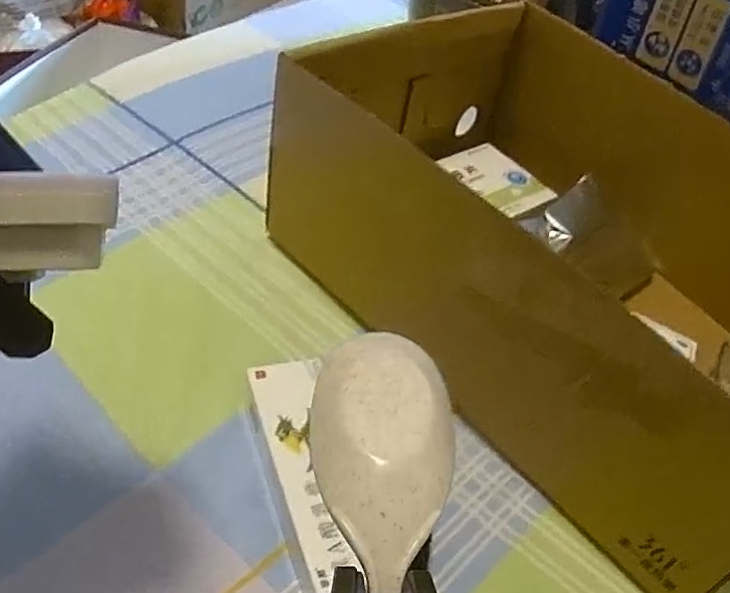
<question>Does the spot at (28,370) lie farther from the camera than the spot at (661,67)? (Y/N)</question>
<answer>N</answer>
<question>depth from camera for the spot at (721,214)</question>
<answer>44.0 cm</answer>
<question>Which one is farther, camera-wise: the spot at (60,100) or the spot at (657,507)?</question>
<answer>the spot at (60,100)</answer>
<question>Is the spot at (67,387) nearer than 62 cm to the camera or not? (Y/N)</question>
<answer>Y</answer>
